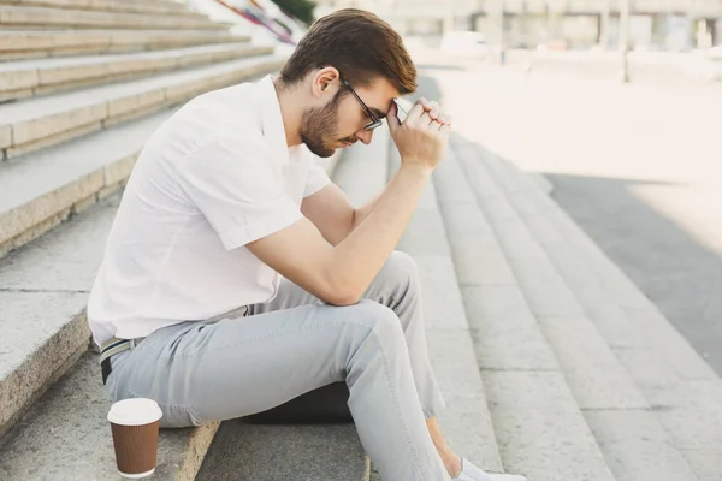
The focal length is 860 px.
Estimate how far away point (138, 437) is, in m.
1.739
